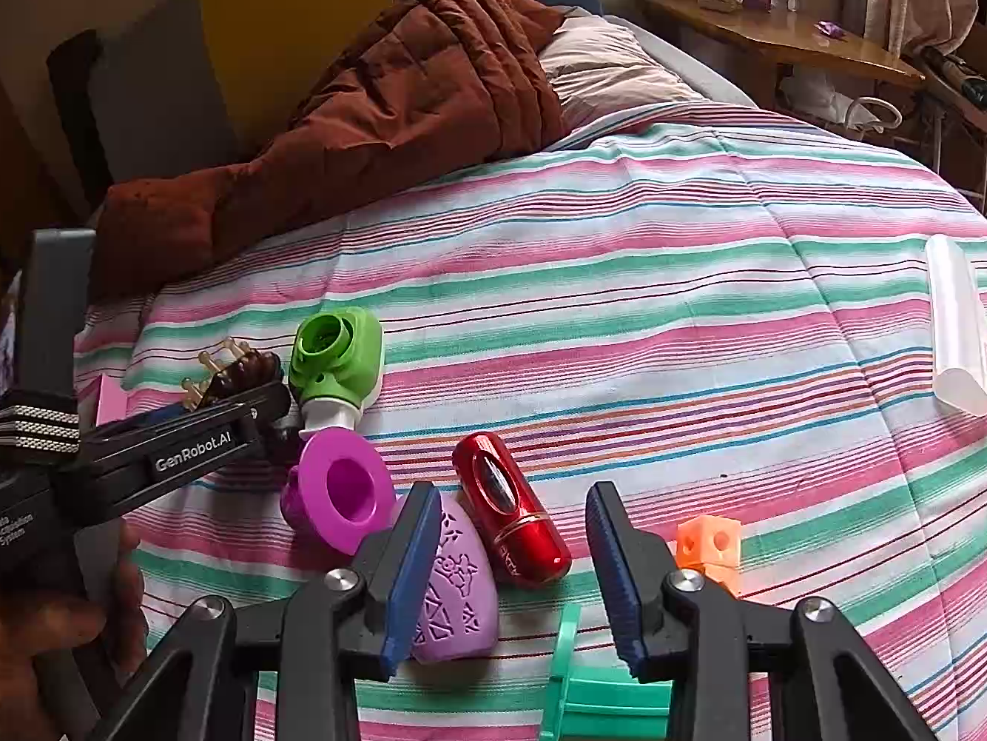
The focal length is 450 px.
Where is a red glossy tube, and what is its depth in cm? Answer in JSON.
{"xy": [520, 534], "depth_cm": 16.7}
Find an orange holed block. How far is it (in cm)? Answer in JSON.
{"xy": [709, 541], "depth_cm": 15.2}
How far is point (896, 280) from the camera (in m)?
0.24
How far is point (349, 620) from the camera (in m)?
0.07
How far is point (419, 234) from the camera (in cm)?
31.5
